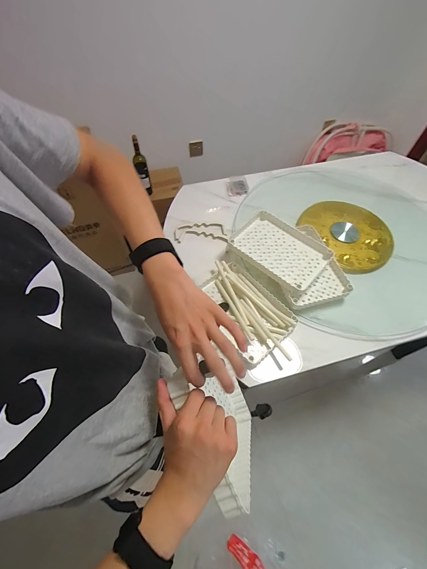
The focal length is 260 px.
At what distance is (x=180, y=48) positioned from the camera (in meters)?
1.389

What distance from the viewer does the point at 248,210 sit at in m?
0.998

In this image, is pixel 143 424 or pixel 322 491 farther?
pixel 322 491

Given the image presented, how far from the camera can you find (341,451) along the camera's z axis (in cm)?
129.2

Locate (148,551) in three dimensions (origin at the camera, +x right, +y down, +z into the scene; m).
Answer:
(-0.063, 0.261, 0.250)

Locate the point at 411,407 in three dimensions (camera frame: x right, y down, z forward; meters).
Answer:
(1.073, 0.667, 1.387)

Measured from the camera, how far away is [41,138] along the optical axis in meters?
0.304

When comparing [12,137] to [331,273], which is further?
[331,273]

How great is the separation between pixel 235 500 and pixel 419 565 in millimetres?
1361

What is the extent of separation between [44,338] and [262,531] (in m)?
1.344

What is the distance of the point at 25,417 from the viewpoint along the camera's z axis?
21.8 cm

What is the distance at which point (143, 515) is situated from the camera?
0.894 feet

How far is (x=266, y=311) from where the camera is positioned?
754 millimetres

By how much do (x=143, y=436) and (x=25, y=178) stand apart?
13.91 inches

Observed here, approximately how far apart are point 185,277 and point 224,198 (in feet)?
2.621

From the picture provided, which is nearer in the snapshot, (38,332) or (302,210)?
(38,332)

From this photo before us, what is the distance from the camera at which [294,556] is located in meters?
1.032

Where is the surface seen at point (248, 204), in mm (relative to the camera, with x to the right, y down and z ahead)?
(138, -318, 1020)

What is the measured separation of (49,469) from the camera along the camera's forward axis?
24.7 centimetres

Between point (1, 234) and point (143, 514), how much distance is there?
1.021ft

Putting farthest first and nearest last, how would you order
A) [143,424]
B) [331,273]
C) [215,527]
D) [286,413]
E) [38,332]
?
[286,413] > [215,527] > [331,273] > [143,424] > [38,332]

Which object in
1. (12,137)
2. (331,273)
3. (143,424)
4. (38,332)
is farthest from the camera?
(331,273)

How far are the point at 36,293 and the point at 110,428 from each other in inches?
7.90
